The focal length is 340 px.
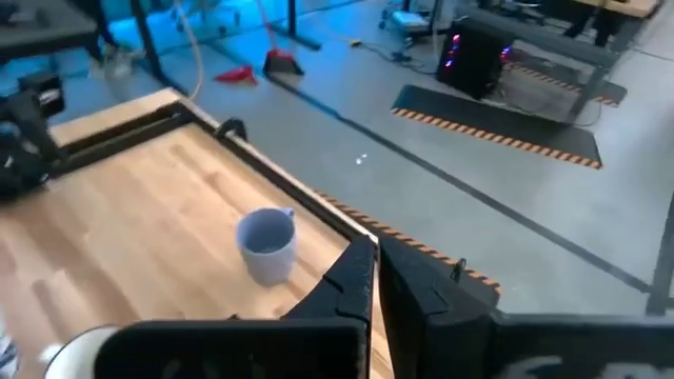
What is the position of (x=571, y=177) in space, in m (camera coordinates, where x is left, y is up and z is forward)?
(-1.500, 0.082, 2.241)

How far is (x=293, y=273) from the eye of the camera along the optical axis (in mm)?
570

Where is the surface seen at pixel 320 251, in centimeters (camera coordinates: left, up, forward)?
(4.1, -10.8, 60.6)

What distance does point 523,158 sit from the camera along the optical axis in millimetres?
2342

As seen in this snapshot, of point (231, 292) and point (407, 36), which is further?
point (407, 36)

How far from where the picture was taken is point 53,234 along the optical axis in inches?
22.93

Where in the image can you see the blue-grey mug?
(266,244)

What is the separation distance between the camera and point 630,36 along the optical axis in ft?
7.26

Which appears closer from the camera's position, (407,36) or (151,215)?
(151,215)

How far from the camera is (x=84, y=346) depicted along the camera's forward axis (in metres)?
0.37

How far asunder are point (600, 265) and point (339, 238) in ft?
5.78

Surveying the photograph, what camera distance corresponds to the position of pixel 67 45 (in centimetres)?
85.6

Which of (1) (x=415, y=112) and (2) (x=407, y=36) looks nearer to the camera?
(1) (x=415, y=112)

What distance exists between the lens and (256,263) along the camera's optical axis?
0.49 m

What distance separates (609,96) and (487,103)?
4.016ft

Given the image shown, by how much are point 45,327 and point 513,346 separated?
2.103 ft

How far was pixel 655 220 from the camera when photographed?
201.4 centimetres
